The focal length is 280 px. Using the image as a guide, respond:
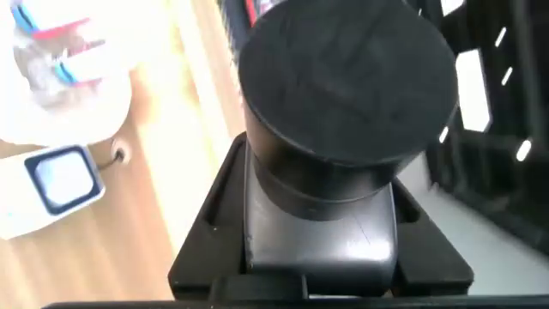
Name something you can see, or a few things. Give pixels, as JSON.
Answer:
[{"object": "scanner", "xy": [58, 178]}, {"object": "bag", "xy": [59, 94]}]

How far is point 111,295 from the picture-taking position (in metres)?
0.51
